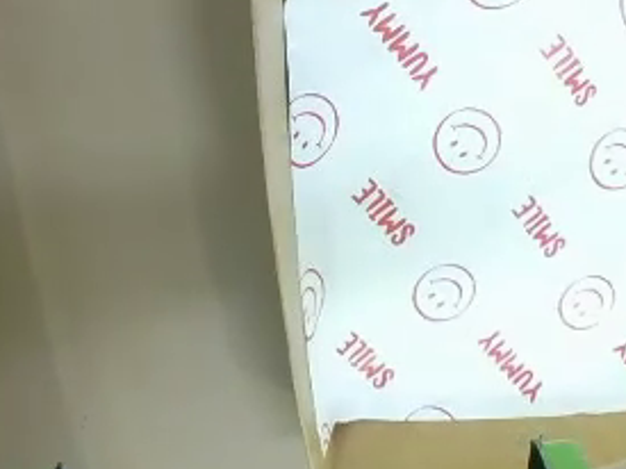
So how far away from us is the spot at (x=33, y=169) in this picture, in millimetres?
195 millimetres.
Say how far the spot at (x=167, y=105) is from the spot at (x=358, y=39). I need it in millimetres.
48 millimetres.
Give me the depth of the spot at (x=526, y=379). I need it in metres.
0.237 metres.
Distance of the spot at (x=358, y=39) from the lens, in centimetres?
19.3 centimetres.
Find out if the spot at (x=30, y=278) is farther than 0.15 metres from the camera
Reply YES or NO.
YES.
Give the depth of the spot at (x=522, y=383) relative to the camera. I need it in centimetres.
23.7 centimetres.
